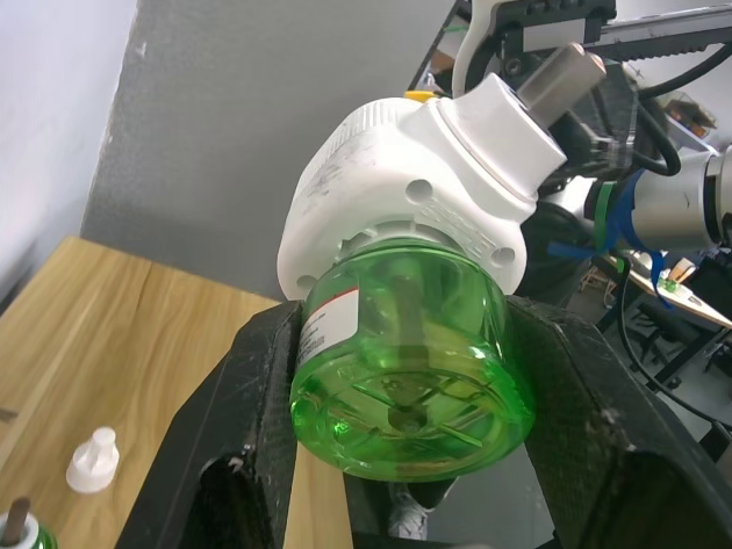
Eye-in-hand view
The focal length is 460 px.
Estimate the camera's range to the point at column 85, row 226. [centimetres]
68.9

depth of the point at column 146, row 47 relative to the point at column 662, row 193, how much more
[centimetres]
30.9

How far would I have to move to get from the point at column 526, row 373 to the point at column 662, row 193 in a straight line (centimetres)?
28.0

